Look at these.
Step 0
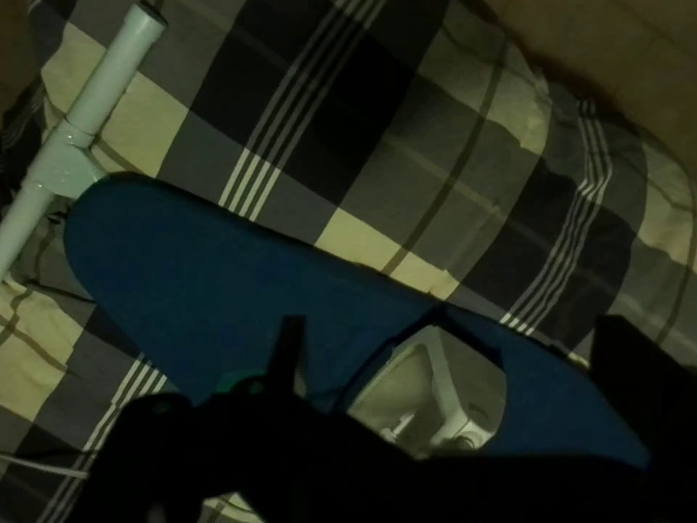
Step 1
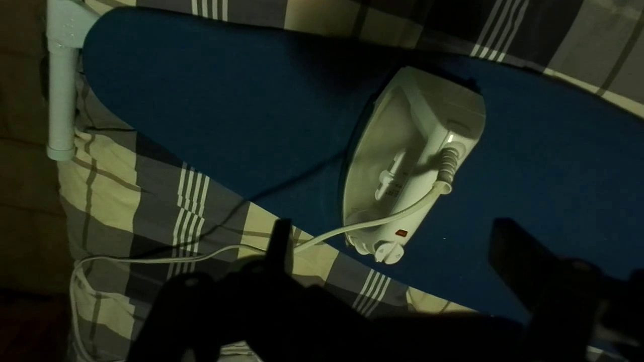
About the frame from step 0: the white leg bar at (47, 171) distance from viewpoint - 0.508m.
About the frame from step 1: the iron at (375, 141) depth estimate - 0.397m.
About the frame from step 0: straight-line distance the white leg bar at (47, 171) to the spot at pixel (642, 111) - 1.281m.
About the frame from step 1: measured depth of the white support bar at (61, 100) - 0.469m.
